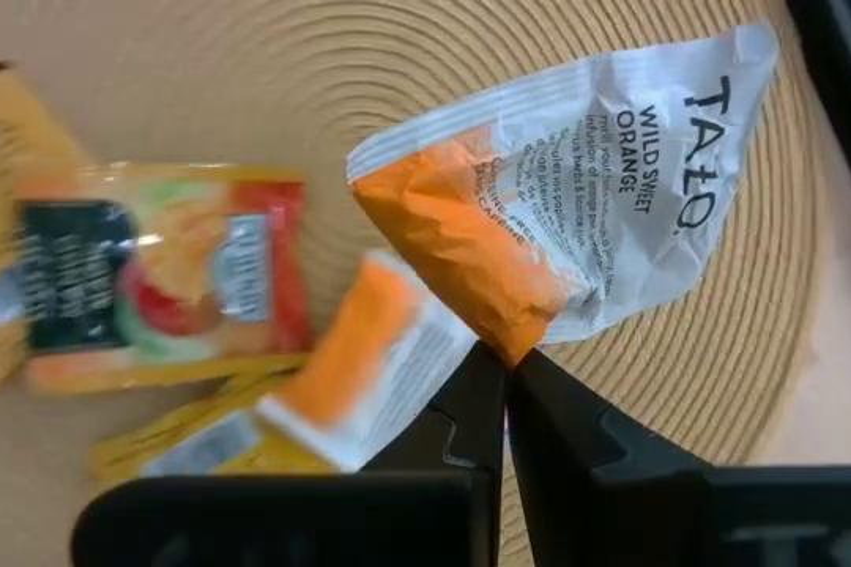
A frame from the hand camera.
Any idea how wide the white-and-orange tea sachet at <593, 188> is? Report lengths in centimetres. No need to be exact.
It measures about 5 centimetres.
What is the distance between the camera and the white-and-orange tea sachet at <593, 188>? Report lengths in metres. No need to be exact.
Somewhere near 0.09 metres.
